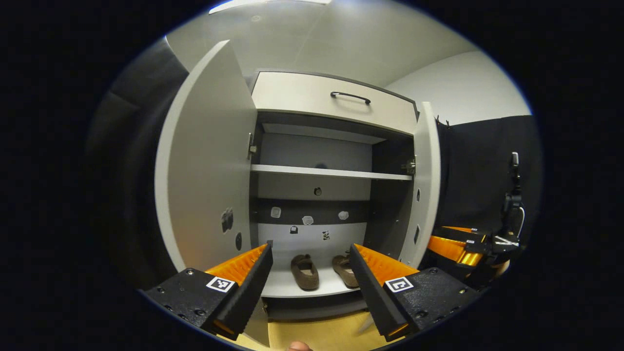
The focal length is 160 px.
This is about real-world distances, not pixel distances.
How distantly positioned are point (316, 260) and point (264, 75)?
0.811m

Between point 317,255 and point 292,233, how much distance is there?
0.573ft

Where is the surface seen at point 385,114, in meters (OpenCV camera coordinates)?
(0.215, -0.210, 0.387)

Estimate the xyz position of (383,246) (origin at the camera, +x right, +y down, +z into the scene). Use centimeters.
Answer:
(28.4, 31.6, 52.4)

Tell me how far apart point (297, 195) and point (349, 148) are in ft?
1.065

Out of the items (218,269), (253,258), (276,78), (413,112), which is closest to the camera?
(218,269)

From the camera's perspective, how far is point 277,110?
1.115ft

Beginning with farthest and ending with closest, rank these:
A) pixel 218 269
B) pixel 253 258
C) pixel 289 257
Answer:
1. pixel 289 257
2. pixel 253 258
3. pixel 218 269

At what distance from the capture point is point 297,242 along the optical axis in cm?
61.6

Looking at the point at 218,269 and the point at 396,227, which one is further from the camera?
the point at 396,227

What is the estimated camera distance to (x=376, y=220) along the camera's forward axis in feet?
1.983

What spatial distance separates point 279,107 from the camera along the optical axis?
1.108ft

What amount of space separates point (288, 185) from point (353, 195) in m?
0.284

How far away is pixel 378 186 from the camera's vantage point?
2.061ft

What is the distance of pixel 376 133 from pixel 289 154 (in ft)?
1.142

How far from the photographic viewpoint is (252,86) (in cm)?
31.4

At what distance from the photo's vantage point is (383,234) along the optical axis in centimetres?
54.1

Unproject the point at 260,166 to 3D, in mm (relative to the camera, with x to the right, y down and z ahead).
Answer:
(-122, -29, 351)

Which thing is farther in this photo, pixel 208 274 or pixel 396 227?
pixel 396 227

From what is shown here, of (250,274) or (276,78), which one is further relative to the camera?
(276,78)

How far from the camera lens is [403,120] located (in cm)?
39.9

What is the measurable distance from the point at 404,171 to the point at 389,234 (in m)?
0.271

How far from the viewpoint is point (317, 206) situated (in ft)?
2.073
